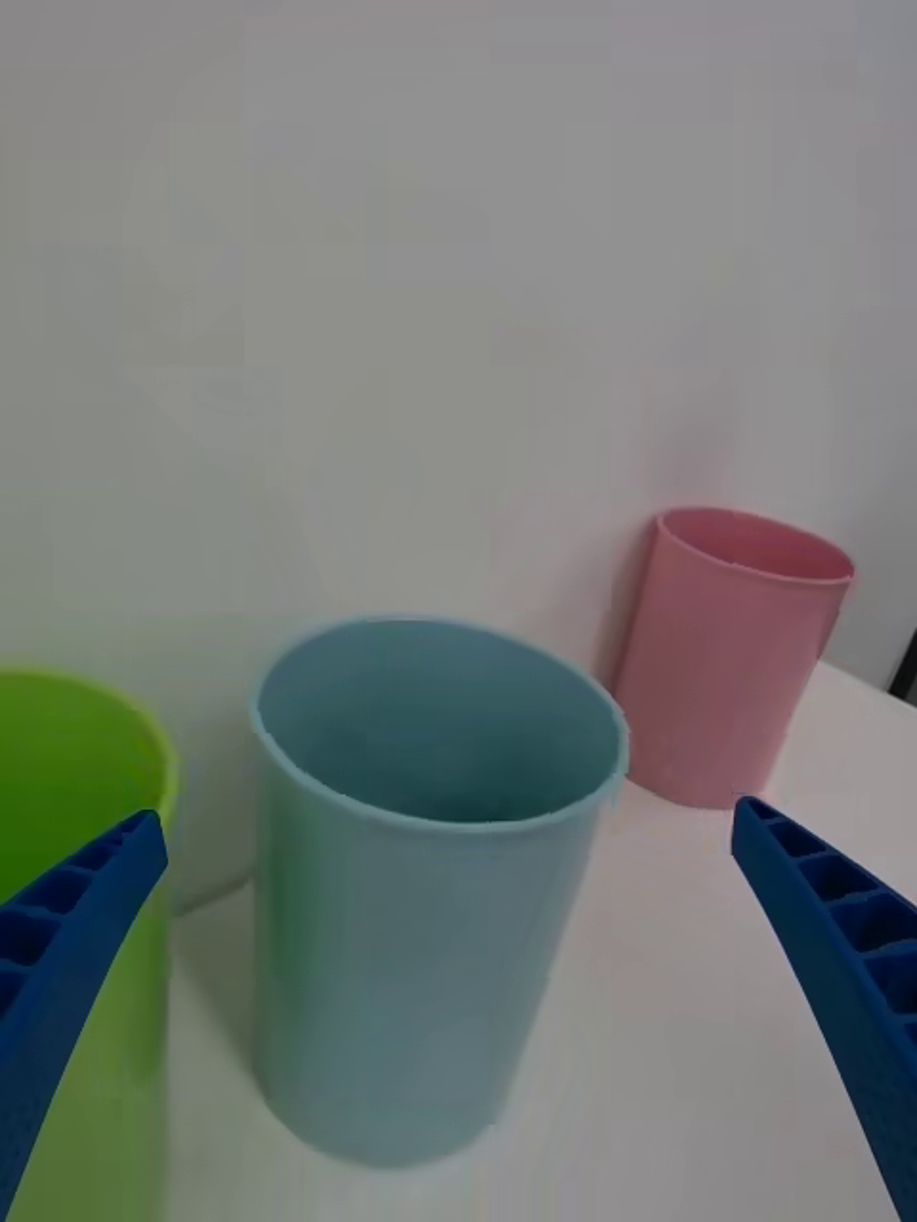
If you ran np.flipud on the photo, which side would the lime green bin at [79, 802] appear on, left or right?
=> Left.
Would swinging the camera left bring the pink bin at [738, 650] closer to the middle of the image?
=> No.
